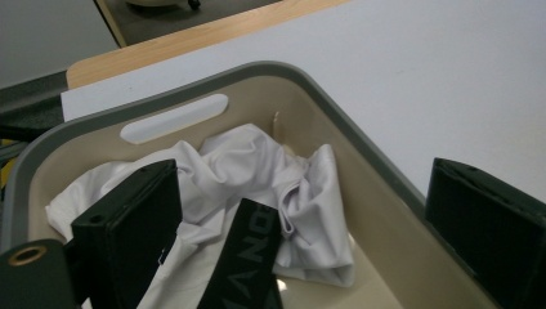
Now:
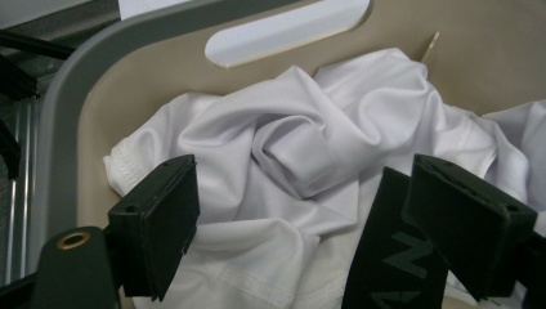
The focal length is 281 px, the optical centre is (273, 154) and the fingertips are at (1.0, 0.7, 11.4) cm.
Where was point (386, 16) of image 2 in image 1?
[240, 105]
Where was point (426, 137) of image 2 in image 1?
[268, 176]
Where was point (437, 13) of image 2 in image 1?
[272, 102]
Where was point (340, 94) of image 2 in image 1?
[217, 154]
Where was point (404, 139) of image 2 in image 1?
[247, 179]
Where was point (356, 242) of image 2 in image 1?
[221, 247]
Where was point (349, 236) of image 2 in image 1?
[217, 244]
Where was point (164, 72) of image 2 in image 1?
[91, 150]
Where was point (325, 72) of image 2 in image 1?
[209, 141]
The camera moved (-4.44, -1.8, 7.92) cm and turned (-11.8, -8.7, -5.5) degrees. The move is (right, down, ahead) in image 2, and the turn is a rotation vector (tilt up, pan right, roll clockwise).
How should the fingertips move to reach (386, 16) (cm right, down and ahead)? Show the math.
Match in image 1: (240, 105)
Lens distortion: small
Corrected for the turn = (240, 105) rotated by (11.8, 8.7, 5.5) degrees = (290, 42)
Shift in x = 290 - 386 = -96 px
Pixels from centre = 290 - 273 = 17 px
Depth = (focal length × move right - pixels from centre × move ahead) / shift = (281 × (-4.44) - 17 × 7.92) / (-96) = (-1247.64 - 134.64) / (-96) = -1382.28 / (-96) = 14.4 cm
Right of the camera ≈ 5.9 cm
Down from the camera ≈ -7.2 cm
Offset = (right, down, depth) - fingertips = (5.9, -7.2, 14.4) - (1.0, 0.7, 11.4) = (4.9, -7.9, 3.0) cm
Between the fingers? no
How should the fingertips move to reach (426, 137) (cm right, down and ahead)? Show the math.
Match in image 1: (268, 176)
Lens distortion: small
Corrected for the turn = (268, 176) rotated by (11.8, 8.7, 5.5) degrees = (312, 119)
Shift in x = 312 - 426 = -114 px
Pixels from centre = 312 - 273 = 39 px
Depth = (focal length × move right - pixels from centre × move ahead) / shift = (281 × (-4.44) - 39 × 7.92) / (-114) = (-1247.64 - 308.88) / (-114) = -1556.52 / (-114) = 13.7 cm
Right of the camera ≈ 7.6 cm
Down from the camera ≈ -0.9 cm
Offset = (right, down, depth) - fingertips = (7.6, -0.9, 13.7) - (1.0, 0.7, 11.4) = (6.6, -1.6, 2.3) cm
Between the fingers? no
